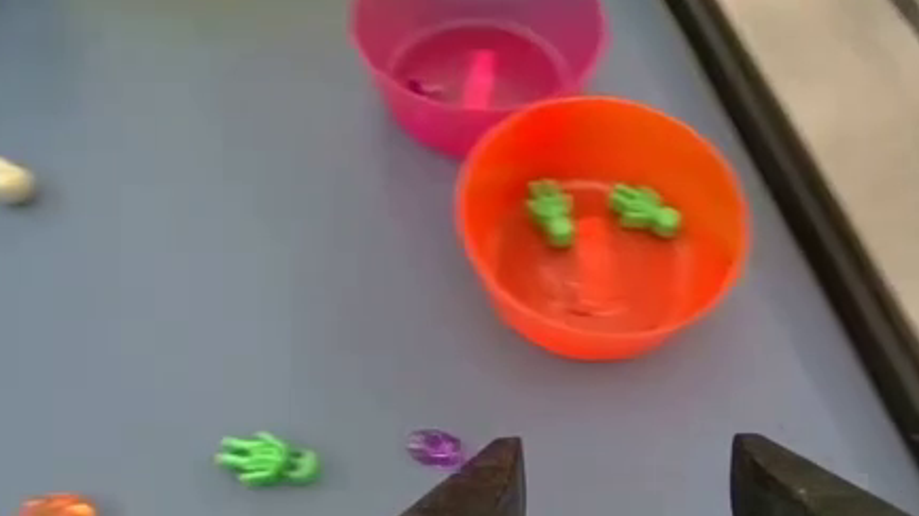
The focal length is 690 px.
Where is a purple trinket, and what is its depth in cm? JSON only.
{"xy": [431, 446], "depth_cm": 27.4}
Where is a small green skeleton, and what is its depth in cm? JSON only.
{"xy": [268, 461], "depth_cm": 25.7}
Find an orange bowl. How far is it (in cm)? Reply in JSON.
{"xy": [597, 298], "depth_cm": 30.9}
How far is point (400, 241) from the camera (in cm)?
31.3
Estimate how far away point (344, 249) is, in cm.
30.9
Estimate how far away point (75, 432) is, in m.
0.262
